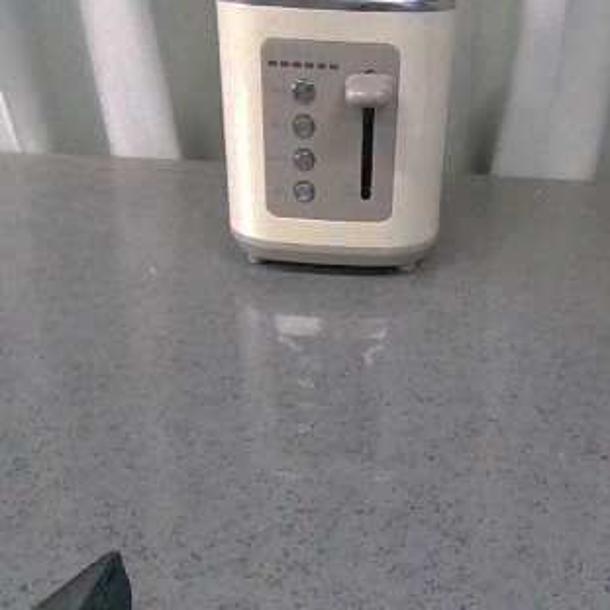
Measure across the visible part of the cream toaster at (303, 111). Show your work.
True size: about 14.1 cm
Opposite edges: (225, 108), (446, 118)
Size in the image = sqrt((446 - 225)^2 + (118 - 108)^2) = 221 px
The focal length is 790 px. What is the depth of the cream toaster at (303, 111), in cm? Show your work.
Depth = focal length * true size / size in the image = 790 * 14.1 / 221 = 50.4 cm
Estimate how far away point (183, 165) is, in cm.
78.7
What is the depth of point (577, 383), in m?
0.44
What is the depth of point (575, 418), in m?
0.41
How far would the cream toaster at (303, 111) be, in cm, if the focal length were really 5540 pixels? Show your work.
Depth = focal length * true size / size in the image = 5540 * 14.1 / 221 = 353.5 cm
